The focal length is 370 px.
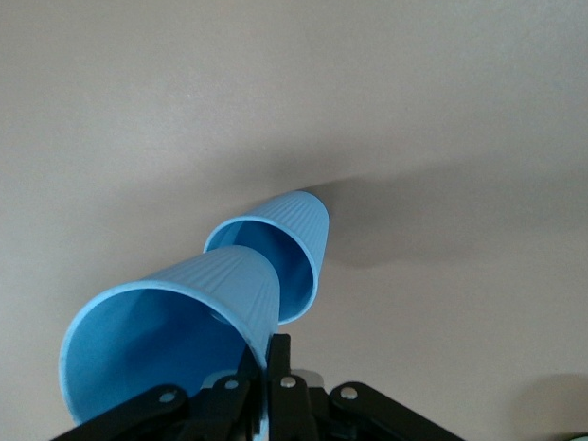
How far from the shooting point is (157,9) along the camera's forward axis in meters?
0.297

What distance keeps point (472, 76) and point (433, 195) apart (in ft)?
0.301

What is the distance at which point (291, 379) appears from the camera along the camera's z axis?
11.8 cm

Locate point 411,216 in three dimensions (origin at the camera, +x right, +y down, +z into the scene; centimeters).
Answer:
(9.8, -0.4, 30.6)

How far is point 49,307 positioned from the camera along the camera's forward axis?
449mm

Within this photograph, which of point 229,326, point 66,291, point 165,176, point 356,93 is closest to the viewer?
point 229,326

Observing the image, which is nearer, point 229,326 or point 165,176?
point 229,326

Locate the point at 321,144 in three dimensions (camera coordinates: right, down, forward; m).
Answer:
(0.023, -0.063, 0.305)

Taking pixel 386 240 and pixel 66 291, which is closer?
pixel 386 240

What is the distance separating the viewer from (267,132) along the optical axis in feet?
1.026

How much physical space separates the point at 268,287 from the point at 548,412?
33.0 cm

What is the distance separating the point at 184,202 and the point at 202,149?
0.056 meters

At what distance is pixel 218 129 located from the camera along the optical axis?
1.055 ft

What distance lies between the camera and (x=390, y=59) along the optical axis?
0.270m

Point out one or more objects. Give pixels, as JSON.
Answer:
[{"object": "standing cup", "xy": [289, 239]}]

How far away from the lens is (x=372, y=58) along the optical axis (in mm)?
273

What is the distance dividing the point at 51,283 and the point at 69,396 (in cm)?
35.7

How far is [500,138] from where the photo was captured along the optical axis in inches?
10.62
